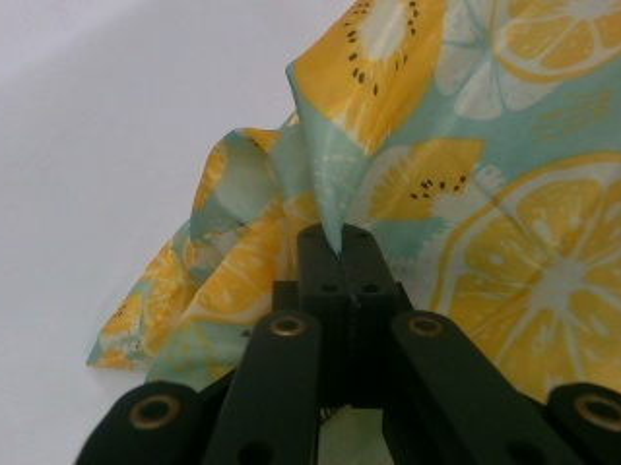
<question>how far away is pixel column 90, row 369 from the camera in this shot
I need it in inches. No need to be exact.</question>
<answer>approx. 10 in</answer>
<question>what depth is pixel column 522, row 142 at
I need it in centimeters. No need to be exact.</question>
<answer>approx. 15 cm</answer>
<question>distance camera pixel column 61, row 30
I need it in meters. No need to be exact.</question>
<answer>approx. 0.28 m</answer>
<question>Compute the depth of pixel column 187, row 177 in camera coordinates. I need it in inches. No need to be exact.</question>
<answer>approx. 11 in</answer>
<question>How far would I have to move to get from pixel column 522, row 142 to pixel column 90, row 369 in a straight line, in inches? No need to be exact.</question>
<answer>approx. 10 in</answer>
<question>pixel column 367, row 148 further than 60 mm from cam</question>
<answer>yep</answer>
